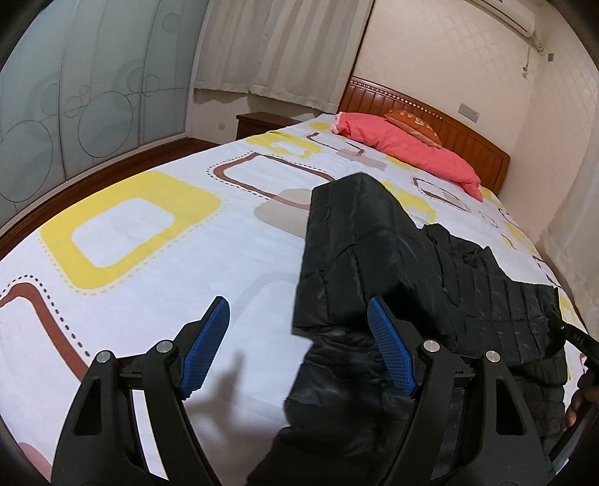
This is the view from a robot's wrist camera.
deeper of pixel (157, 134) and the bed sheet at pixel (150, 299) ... pixel (157, 134)
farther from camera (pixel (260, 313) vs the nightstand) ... the nightstand
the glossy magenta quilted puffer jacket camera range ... glossy magenta quilted puffer jacket not found
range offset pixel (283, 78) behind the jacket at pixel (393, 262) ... 1265mm
